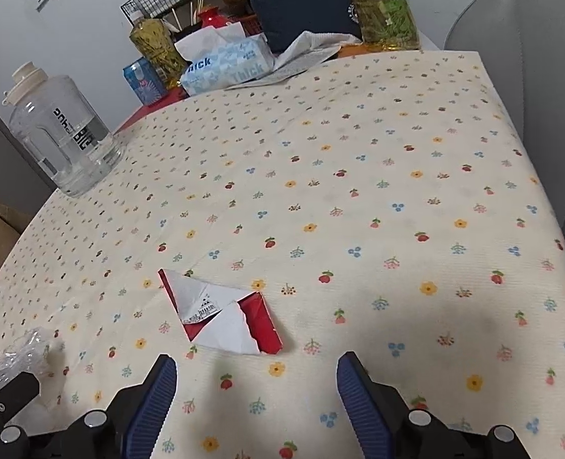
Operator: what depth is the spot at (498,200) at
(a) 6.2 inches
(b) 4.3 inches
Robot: (a) 6.2 inches
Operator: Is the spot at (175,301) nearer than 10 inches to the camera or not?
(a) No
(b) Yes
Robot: (b) Yes
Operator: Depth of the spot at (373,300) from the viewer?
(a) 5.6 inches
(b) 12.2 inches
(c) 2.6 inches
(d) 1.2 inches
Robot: (a) 5.6 inches
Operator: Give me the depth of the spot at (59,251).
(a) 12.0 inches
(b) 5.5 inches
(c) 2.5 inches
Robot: (a) 12.0 inches
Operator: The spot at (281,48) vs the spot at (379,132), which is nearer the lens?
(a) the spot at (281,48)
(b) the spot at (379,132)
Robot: (b) the spot at (379,132)
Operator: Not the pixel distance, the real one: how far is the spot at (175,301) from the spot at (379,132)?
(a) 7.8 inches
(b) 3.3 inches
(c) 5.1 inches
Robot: (a) 7.8 inches
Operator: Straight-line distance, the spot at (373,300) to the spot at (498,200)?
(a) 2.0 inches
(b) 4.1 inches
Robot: (b) 4.1 inches
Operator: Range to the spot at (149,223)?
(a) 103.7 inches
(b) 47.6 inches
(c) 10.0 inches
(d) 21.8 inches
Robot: (c) 10.0 inches
